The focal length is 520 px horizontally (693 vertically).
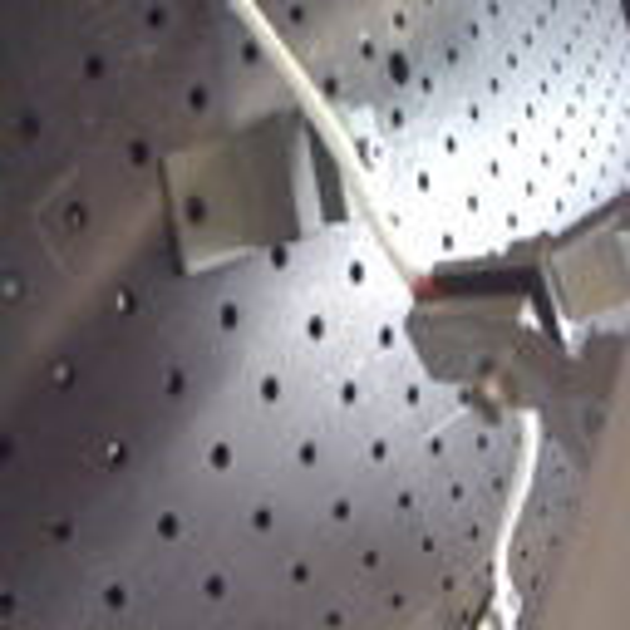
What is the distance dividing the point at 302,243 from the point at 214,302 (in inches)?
1.51

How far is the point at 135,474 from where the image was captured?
155 millimetres

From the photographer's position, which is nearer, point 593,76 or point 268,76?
point 268,76

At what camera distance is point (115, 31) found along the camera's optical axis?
146 millimetres

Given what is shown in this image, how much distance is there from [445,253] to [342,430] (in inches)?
3.20

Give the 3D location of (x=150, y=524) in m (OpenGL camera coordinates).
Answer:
(-0.055, -0.050, -0.158)

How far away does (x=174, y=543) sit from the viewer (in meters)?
0.16

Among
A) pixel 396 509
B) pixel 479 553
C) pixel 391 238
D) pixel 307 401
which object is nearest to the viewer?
pixel 391 238

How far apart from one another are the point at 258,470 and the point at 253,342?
0.113ft

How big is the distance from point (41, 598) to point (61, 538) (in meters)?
0.02

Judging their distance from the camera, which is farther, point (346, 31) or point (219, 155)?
point (346, 31)

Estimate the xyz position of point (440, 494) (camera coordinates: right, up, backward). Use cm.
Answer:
(5.7, -6.3, -23.7)

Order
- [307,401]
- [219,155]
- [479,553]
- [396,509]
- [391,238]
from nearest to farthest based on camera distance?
[391,238] → [219,155] → [307,401] → [396,509] → [479,553]

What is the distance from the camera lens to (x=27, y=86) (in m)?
0.13

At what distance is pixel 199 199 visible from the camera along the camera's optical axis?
0.533ft

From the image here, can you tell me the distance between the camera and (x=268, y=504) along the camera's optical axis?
183 millimetres

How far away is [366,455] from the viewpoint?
8.24 inches

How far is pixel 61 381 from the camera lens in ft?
0.46

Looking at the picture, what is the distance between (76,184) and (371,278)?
11.7 cm

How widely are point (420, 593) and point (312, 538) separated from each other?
0.07 meters

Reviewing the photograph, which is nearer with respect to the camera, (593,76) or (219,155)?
(219,155)

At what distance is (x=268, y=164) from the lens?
155 mm

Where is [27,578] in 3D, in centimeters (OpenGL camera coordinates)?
(-9.0, -6.0, -13.5)
